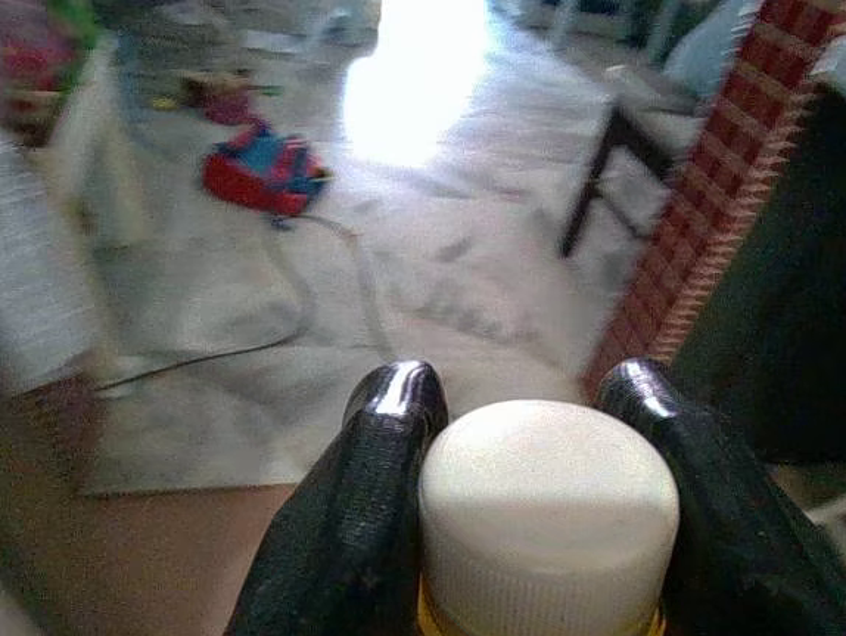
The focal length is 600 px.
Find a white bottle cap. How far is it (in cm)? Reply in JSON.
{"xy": [549, 508], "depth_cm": 6.3}
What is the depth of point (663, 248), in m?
0.900
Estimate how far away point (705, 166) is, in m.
0.805
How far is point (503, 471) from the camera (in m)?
0.067
